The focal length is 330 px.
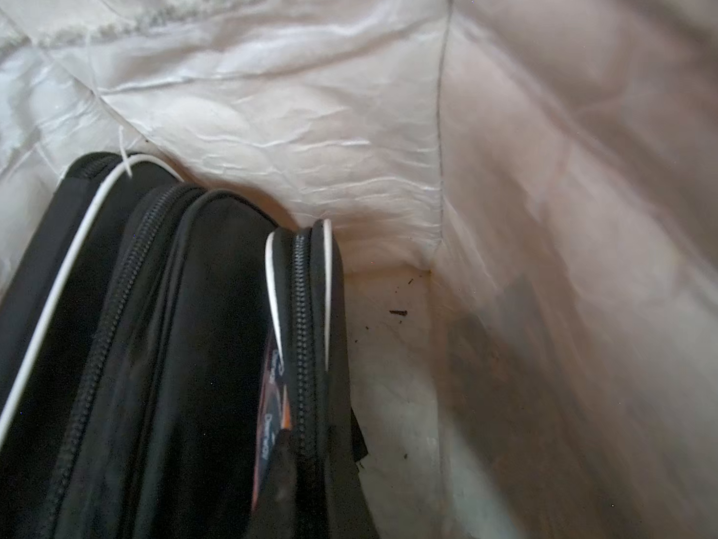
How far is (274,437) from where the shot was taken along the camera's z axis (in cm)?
8.8

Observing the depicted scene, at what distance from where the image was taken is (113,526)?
2.95 inches

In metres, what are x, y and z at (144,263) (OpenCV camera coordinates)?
(-0.073, -0.002, 0.101)

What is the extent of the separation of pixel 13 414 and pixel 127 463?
3.7 centimetres

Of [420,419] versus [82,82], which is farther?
[420,419]

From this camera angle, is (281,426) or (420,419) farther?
(420,419)

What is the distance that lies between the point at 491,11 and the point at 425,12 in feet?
0.05

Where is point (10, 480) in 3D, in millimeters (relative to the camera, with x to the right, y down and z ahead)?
(-96, 54, 76)

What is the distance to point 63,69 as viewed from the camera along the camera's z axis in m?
0.10

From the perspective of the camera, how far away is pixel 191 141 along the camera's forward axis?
0.13 m

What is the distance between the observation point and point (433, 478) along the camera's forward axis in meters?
0.23

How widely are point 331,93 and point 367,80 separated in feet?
0.04

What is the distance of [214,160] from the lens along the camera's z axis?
0.14m

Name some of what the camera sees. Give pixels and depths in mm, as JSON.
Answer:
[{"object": "thicker black case", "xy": [75, 345], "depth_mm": 91}]

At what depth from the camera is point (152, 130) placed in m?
0.12

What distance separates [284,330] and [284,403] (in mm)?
18

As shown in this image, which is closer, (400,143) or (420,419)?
(400,143)

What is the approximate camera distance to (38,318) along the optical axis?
0.290 ft
